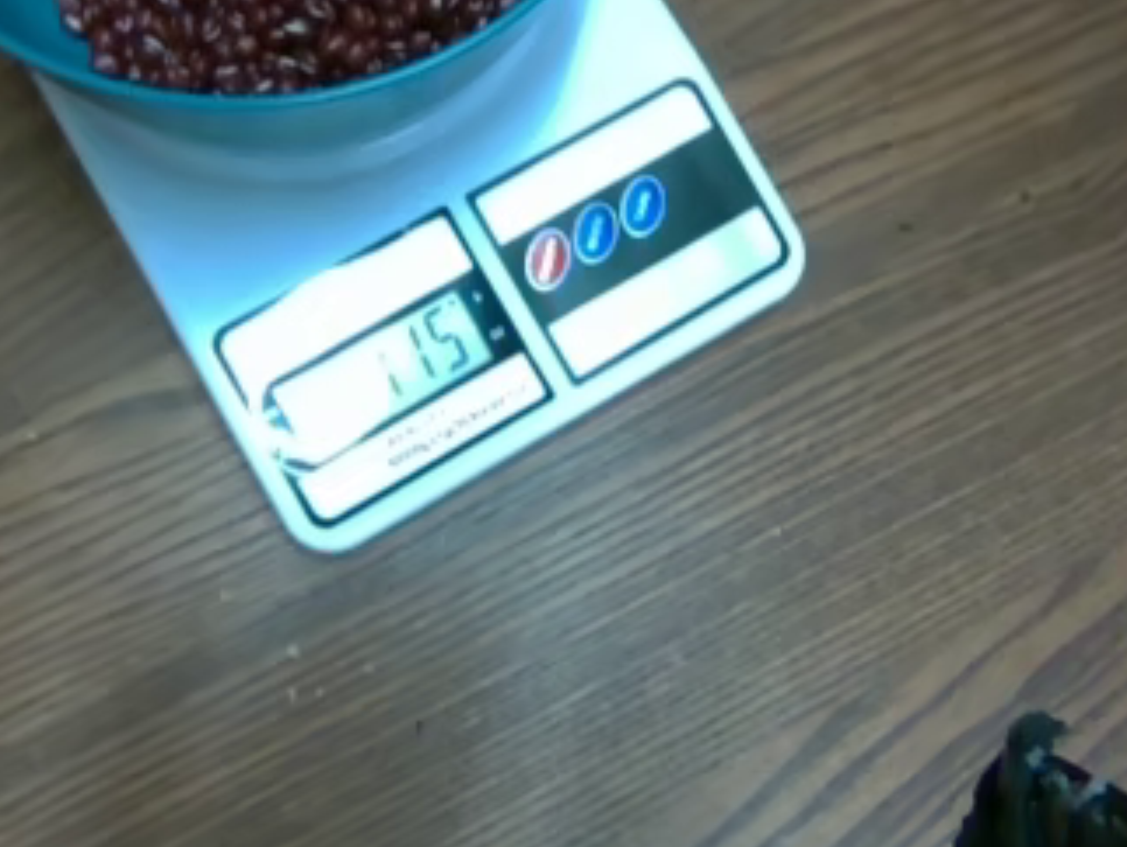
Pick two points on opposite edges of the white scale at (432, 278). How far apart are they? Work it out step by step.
Actual span ≈ 15.1 cm
Edge pixels: (177, 327), (687, 42)
Span in pixels = √((687 − 177)² + (327 − 42)²) = 584 px
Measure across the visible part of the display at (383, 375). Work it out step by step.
Actual span ≈ 5.4 cm
Edge pixels: (288, 428), (477, 323)
Span in pixels = √((477 − 288)² + (428 − 323)²) = 216 px
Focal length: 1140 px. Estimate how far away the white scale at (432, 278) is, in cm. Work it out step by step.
Distance from the camera = focal length × actual span ÷ span in pixels = 1140 × 15.1 ÷ 584 = 29.5 cm
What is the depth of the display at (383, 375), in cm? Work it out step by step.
Distance from the camera = focal length × actual span ÷ span in pixels = 1140 × 5.4 ÷ 216 = 28.5 cm
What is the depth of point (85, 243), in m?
0.306
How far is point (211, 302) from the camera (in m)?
0.284
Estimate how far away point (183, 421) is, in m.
0.299
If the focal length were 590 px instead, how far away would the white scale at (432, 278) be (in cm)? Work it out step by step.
Distance from the camera = focal length × actual span ÷ span in pixels = 590 × 15.1 ÷ 584 = 15.3 cm
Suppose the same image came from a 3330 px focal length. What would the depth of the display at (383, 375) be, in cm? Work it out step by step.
Distance from the camera = focal length × actual span ÷ span in pixels = 3330 × 5.4 ÷ 216 = 83.2 cm
